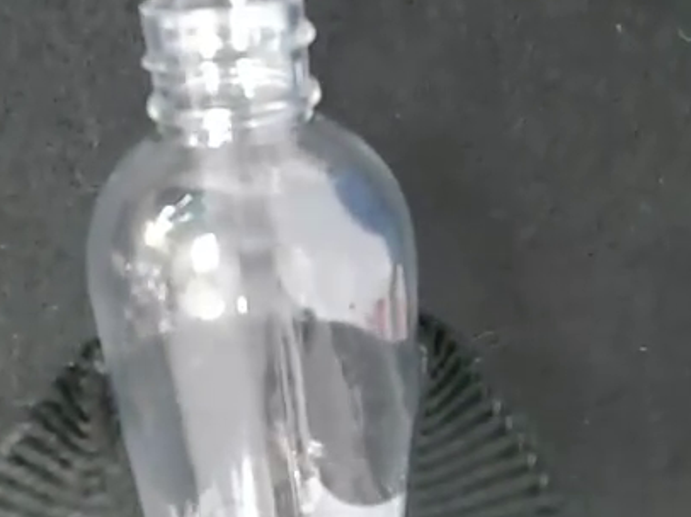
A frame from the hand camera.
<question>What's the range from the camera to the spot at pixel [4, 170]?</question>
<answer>Approx. 14.4 centimeters.</answer>
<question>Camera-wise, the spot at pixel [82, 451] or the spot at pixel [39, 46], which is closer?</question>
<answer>The spot at pixel [82, 451].</answer>
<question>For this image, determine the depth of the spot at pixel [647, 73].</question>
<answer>Approx. 16.4 centimeters.</answer>
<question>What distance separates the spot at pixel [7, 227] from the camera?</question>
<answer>Approx. 14.7 centimeters.</answer>
